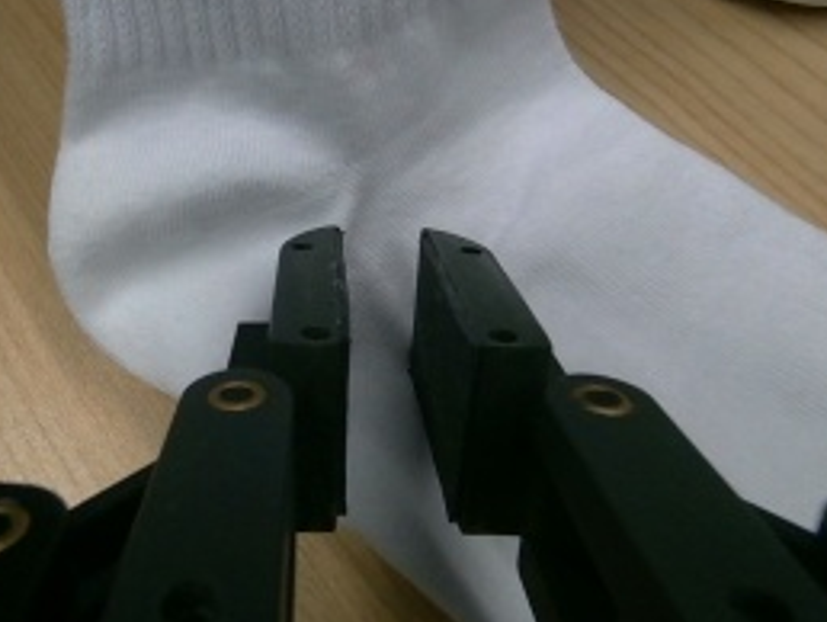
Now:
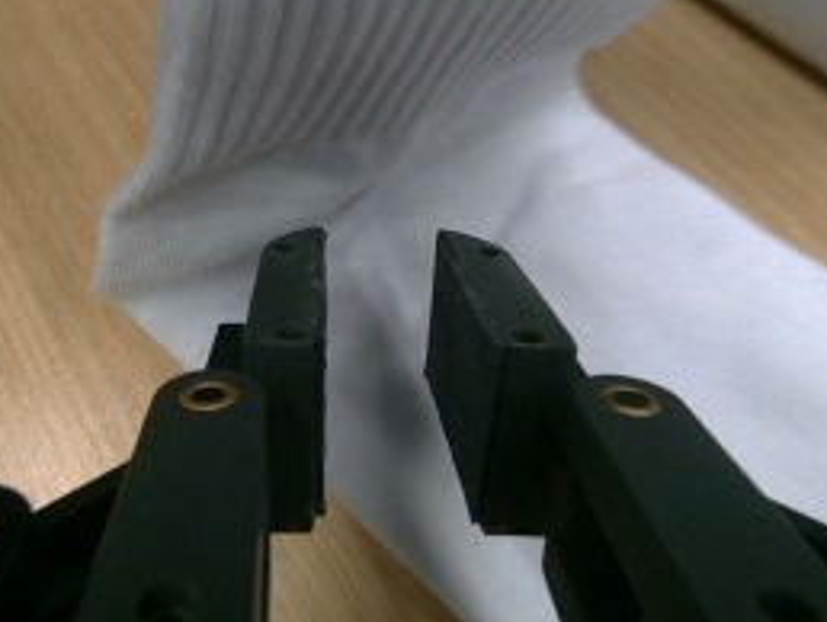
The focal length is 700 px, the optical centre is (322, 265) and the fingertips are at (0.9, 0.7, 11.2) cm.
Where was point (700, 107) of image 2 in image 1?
[583, 8]
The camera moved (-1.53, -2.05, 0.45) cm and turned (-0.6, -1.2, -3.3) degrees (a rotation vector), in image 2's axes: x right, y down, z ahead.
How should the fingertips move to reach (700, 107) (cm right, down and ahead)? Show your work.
Same point in image 1: (583, 8)
Lens distortion: small
Corrected for the turn = (583, 8) rotated by (0.6, 1.2, 3.3) degrees = (616, 14)
Disparity in y = 14 − 107 = -93 px
Pixels from centre = 14 − 265 = -251 px
Depth = (focal length × move down − pixels from centre × move ahead) ÷ disparity = (700 × (-2.05) − (-251) × 0.45) ÷ (-93) = (-1435 − (-112.95)) ÷ (-93) = -1322.05 ÷ (-93) = 14.2 cm
Right of the camera = (x − centre x) × depth ÷ focal length = (700 − 322) × 14.2 ÷ 700 = 7.7 cm
Down from the camera = (y − centre y) × depth ÷ focal length = (107 − 265) × 14.2 ÷ 700 = -3.2 cm
Offset = (right, down, depth) − fingertips = (7.7, -3.2, 14.2) − (0.9, 0.7, 11.2) = (6.8, -3.9, 3.0) cm
Is that point where the fingertips would close? no
